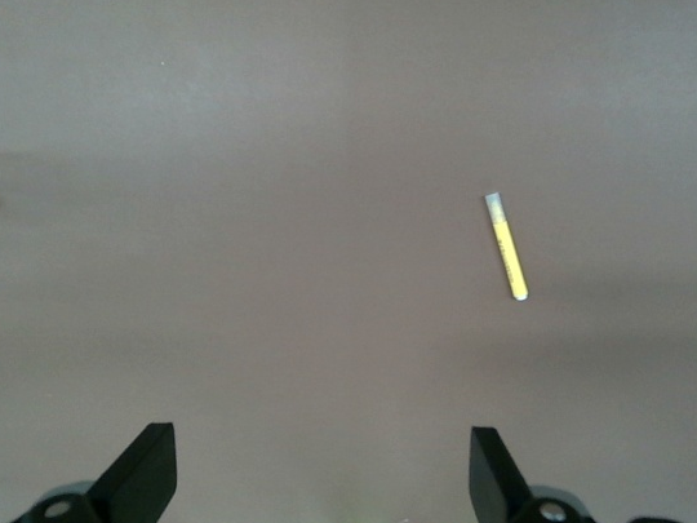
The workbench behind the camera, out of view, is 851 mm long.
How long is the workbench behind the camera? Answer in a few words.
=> 851 mm long
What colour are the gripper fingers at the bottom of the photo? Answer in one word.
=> Black
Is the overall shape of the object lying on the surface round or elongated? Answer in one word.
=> Elongated
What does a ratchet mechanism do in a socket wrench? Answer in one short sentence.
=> It lets the handle turn the fastener in one direction while swinging back freely in the other.
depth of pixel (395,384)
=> ~64.0 centimeters
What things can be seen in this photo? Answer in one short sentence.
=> A yellow marker-like stick lies on a plain greyish surface, with two dark gripper fingers at the bottom edge.
